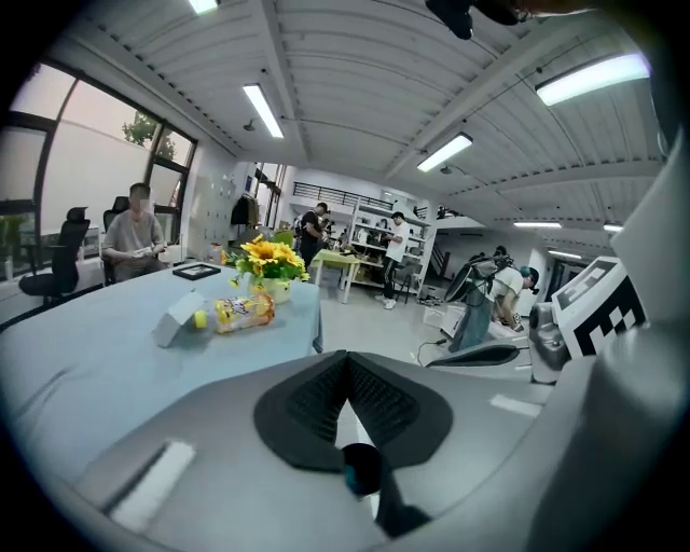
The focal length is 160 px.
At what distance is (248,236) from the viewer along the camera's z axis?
4.23 m

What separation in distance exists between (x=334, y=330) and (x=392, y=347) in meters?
0.68

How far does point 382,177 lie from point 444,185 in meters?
1.57

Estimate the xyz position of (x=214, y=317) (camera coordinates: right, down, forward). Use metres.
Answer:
(-0.234, 0.083, 0.245)

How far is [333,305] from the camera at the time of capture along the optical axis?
2476 millimetres

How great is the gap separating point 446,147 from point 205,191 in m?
4.02

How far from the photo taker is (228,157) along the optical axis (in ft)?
9.66

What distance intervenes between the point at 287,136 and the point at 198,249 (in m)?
2.83

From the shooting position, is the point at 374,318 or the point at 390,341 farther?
the point at 374,318

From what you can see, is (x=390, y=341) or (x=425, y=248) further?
(x=425, y=248)

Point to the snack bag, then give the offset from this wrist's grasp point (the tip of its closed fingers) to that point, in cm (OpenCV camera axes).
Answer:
(244, 312), offset (-19.4, 2.3, 16.5)

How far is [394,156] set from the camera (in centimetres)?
277.9

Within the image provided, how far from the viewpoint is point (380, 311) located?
2620 mm

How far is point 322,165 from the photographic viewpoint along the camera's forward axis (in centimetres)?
349.3

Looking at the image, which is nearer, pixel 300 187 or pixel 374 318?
pixel 374 318

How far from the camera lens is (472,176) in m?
2.28

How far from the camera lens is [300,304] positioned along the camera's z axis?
475 mm

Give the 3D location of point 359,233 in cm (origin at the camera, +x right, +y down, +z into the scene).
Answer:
(36.9, -84.6, 349.6)
